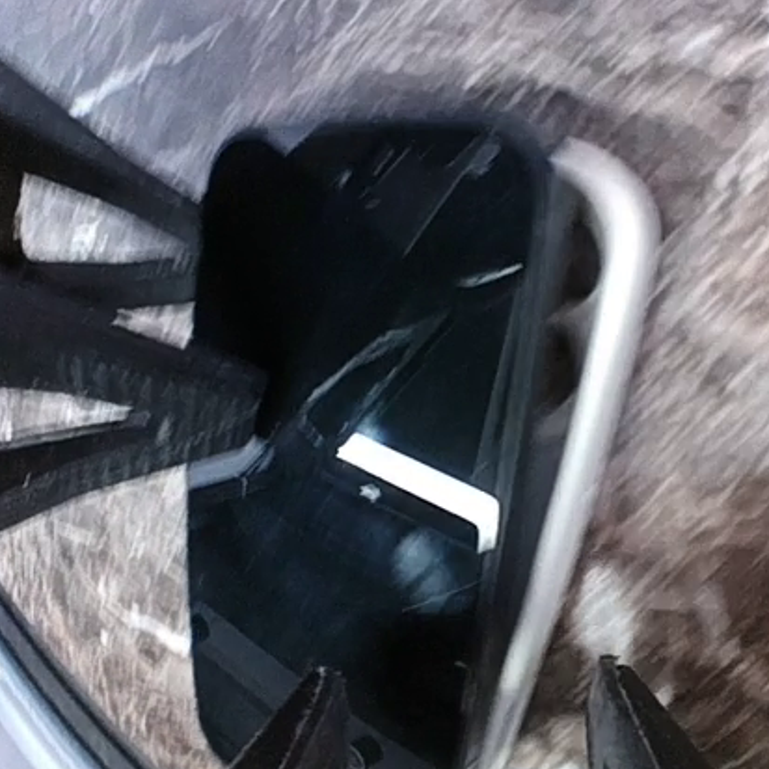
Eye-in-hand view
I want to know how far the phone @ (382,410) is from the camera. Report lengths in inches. 3.8 inches
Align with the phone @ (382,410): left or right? left
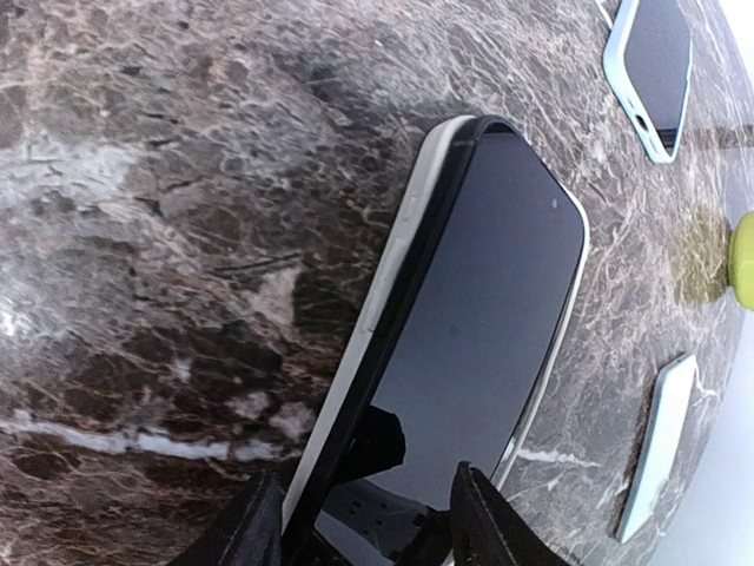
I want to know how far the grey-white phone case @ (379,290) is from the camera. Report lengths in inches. 4.2 inches
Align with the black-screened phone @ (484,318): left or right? right
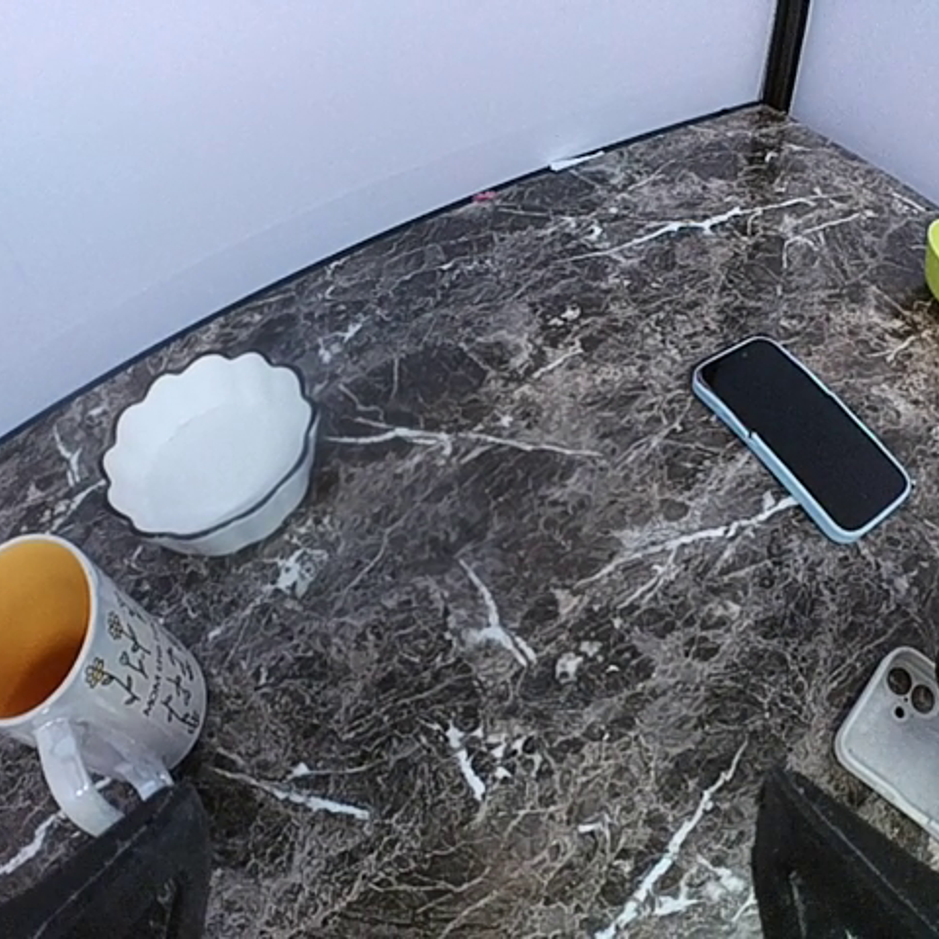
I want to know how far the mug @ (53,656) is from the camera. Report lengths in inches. 11.0 inches
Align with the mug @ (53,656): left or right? left
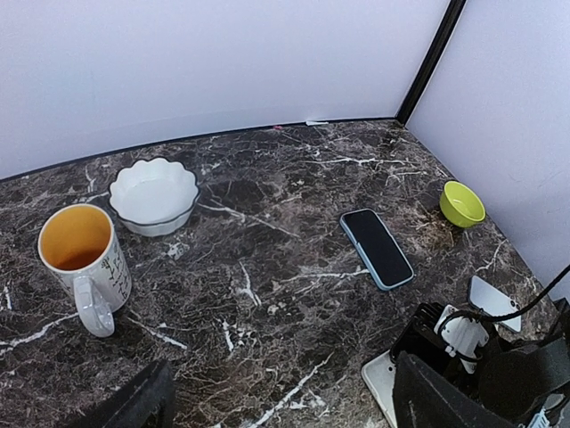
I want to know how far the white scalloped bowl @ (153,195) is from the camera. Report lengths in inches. 18.0 inches
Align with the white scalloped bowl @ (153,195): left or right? left
